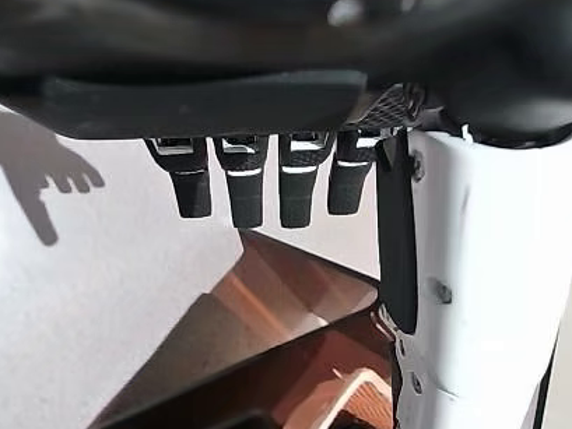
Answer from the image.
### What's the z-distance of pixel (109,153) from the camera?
about 0.503m

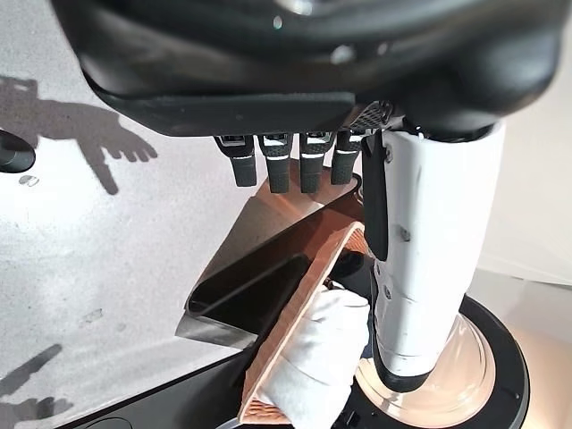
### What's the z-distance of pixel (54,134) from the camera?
about 0.412m

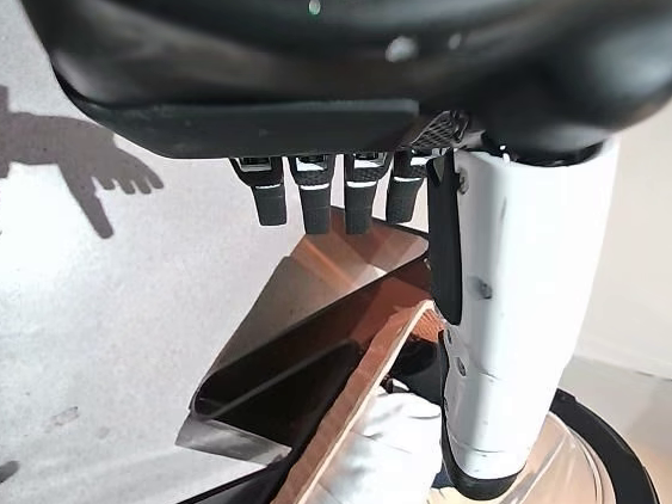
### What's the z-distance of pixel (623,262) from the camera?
about 1.293m

